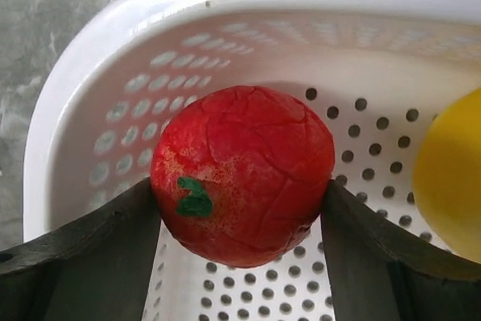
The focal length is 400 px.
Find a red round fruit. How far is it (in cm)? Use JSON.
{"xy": [240, 174], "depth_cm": 11.9}
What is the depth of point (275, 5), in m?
0.084
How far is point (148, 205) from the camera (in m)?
0.128
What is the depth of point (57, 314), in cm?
7.1
